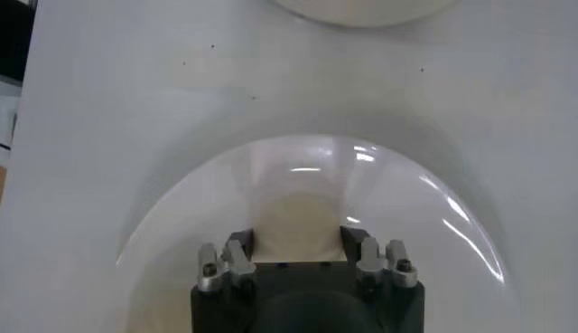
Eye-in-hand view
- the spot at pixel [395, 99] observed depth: 27 cm.
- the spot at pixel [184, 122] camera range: 26 cm.
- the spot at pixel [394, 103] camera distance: 27 cm.
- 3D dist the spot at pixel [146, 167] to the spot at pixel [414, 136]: 24 cm.
